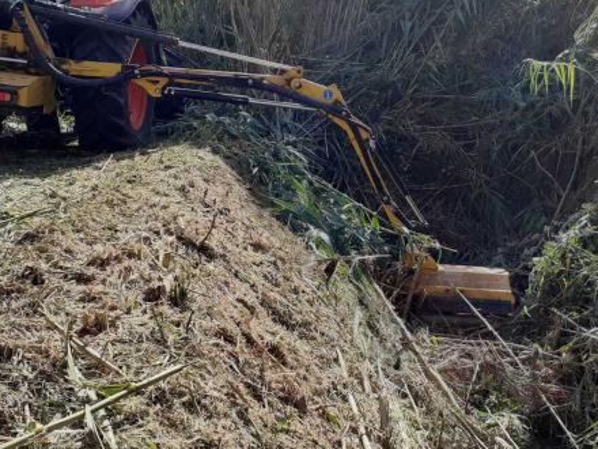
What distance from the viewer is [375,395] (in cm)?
384

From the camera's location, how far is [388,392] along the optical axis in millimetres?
3958

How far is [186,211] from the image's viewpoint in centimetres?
418

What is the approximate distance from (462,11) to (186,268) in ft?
16.1

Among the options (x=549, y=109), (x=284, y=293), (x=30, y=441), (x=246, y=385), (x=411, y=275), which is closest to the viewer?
(x=30, y=441)

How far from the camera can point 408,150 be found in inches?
293

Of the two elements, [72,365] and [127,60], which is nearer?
[72,365]

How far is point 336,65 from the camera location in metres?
7.72

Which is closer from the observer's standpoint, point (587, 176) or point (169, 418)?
point (169, 418)

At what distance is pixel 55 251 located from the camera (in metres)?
3.35

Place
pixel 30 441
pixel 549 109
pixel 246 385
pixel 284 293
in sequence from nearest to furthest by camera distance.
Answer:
pixel 30 441 < pixel 246 385 < pixel 284 293 < pixel 549 109

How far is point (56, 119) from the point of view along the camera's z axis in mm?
7038

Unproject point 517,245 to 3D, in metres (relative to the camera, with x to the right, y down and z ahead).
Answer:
(1.52, 0.15, 6.29)

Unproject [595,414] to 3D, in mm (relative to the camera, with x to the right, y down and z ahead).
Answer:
(1528, 975, 4656)

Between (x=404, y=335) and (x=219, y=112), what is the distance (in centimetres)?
290

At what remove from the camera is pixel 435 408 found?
412 centimetres

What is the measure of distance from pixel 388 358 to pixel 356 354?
36 centimetres

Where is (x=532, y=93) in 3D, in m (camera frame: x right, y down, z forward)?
(1.75, -0.98, 6.74)

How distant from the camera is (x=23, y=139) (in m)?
6.83

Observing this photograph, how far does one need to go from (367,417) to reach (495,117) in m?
4.03

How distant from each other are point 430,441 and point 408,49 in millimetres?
4578

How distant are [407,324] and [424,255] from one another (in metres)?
0.43

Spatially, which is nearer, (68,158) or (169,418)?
(169,418)
